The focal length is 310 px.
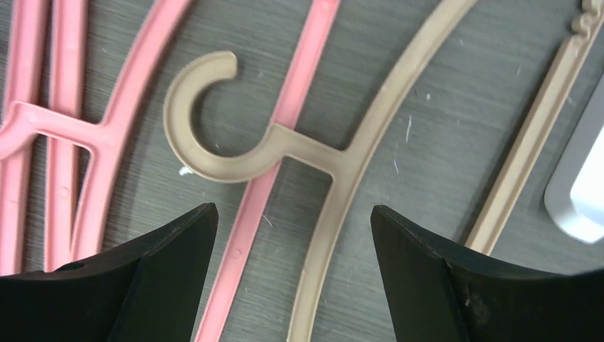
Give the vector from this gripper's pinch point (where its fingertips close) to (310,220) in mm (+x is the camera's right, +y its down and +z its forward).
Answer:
(12, 13, 62)

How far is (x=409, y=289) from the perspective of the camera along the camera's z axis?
0.101 meters

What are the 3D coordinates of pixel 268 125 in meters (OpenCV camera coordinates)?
(-0.020, -0.033, 0.206)

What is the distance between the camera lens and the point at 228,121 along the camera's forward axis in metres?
0.207

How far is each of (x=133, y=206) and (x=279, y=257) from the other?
0.107 m

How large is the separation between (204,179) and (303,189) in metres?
0.068

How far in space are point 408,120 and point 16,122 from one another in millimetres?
257

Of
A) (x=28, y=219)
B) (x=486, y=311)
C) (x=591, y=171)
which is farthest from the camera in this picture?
(x=28, y=219)

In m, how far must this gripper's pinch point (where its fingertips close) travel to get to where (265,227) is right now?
0.068

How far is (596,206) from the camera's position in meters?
0.192

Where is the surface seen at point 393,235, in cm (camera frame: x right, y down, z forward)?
(3.6, 2.3, 11.8)

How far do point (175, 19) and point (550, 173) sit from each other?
0.268 meters

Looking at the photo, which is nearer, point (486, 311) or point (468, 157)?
point (486, 311)

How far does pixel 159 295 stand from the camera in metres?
0.089

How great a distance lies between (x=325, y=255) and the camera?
20.9 centimetres

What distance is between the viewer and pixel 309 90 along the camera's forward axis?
20.7cm

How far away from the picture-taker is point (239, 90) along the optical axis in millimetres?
206

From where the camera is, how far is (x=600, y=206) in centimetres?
19.2

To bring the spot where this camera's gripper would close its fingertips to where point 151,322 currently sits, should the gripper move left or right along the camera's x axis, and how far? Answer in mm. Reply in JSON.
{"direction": "left", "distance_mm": 38}

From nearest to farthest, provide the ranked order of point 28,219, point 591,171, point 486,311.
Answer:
point 486,311, point 591,171, point 28,219

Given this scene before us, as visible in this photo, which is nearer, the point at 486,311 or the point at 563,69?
the point at 486,311

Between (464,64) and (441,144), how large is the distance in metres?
0.055

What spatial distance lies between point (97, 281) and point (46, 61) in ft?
0.695

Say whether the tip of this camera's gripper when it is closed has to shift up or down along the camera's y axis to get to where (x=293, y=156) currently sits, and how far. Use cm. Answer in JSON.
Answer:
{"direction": "up", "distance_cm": 3.0}

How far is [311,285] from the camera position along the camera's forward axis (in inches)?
8.19

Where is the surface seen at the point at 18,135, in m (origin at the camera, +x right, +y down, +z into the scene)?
(-0.183, -0.026, 0.199)
